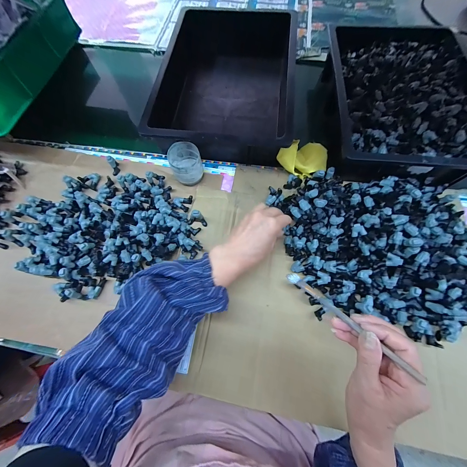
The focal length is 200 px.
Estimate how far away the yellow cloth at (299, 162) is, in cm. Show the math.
Edges: (276, 158), (327, 158)
Actual span ~ 11.0 cm
Span in pixels = 327 - 276 = 51 px
Distance = focal length * actual span / span in pixels = 200 * 11.0 / 51 = 43.1 cm
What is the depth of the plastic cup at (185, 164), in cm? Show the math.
Edges: (185, 141), (185, 185)
Actual span ~ 9.4 cm
Span in pixels = 185 - 141 = 44 px
Distance = focal length * actual span / span in pixels = 200 * 9.4 / 44 = 42.7 cm
